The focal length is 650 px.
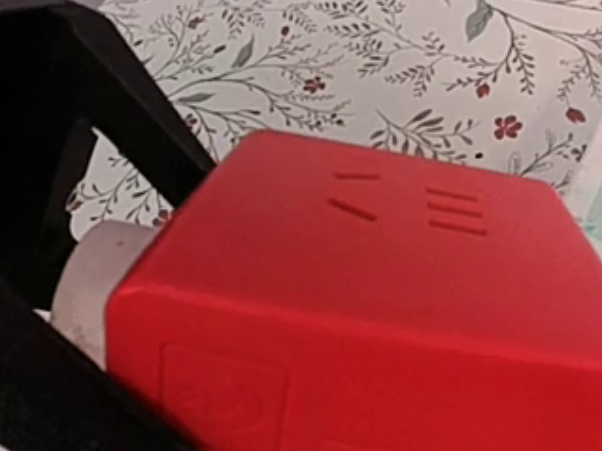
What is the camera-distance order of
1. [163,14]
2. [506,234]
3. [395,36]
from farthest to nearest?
[163,14]
[395,36]
[506,234]

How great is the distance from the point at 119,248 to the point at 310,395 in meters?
0.047

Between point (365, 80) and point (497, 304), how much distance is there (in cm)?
34.2

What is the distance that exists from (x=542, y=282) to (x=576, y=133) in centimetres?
28.7

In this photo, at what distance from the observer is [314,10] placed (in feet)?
1.456

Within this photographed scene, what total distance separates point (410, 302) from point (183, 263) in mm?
23

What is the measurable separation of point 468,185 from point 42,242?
3.47 inches

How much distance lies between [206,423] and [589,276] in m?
0.048

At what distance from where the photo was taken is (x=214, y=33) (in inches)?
18.37

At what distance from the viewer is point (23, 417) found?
0.057m

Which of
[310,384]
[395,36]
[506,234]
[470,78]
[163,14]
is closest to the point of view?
[310,384]

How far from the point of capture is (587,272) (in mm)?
74

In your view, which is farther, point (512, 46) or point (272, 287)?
point (512, 46)

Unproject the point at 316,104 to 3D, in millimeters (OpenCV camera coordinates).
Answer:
(9, -75, 394)

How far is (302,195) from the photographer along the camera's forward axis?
85mm

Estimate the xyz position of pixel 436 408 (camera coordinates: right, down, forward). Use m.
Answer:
(0.013, 0.018, 0.060)

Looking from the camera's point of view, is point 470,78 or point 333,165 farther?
point 470,78

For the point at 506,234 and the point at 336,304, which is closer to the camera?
the point at 336,304

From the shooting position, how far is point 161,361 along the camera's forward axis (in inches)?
2.44

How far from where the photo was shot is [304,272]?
66 mm

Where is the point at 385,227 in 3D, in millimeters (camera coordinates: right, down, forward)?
(10, 0, 78)

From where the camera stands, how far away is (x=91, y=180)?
42.9 cm

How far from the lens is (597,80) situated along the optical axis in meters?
0.336
